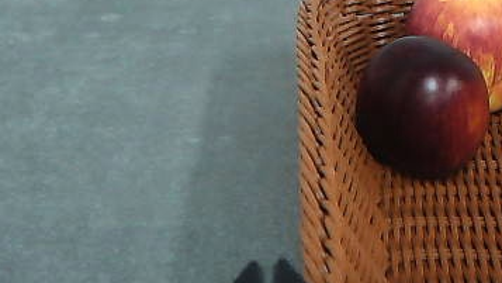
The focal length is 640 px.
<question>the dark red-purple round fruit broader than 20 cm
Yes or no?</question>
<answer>no</answer>
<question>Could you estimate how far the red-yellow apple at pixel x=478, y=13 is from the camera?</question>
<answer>about 32.7 cm</answer>
